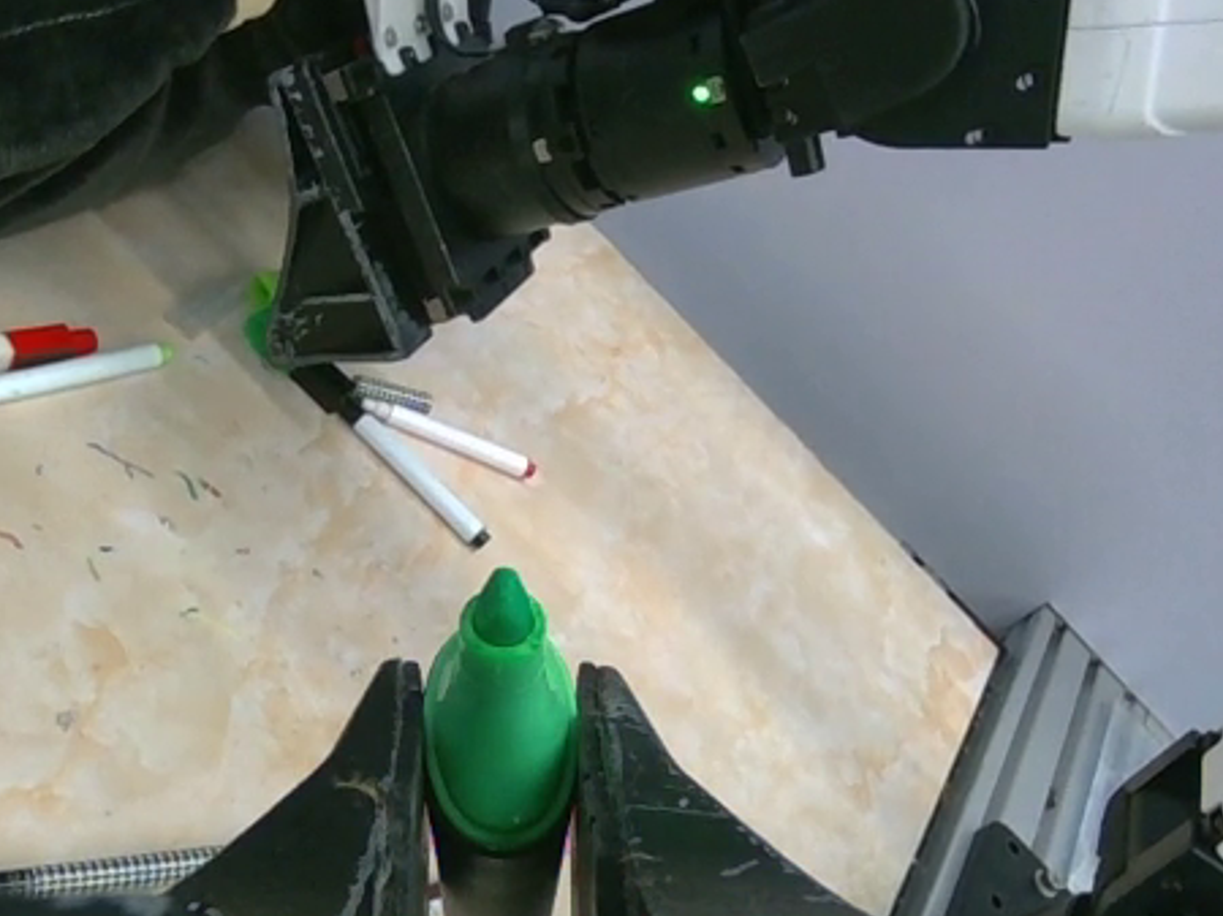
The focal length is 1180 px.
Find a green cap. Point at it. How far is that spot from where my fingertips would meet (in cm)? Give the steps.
Where the fingertips would meet: at (508, 696), depth ≈ 14.9 cm
Green cap: at (501, 694), depth ≈ 11.8 cm
Ahead = object depth - fingertip depth = 11.8 - 14.9 = -3.1 cm
Right of the fingertips ≈ -0.1 cm
Down from the fingertips ≈ -0.4 cm
Straight-line distance = √(ahead² + right² + down²) = √((-3.1)² + (-0.1)² + (-0.4)²) = 3.1 cm
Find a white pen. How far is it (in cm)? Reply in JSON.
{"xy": [52, 379], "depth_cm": 40.5}
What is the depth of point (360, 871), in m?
0.084
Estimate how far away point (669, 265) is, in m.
0.757
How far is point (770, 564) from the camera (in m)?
0.594
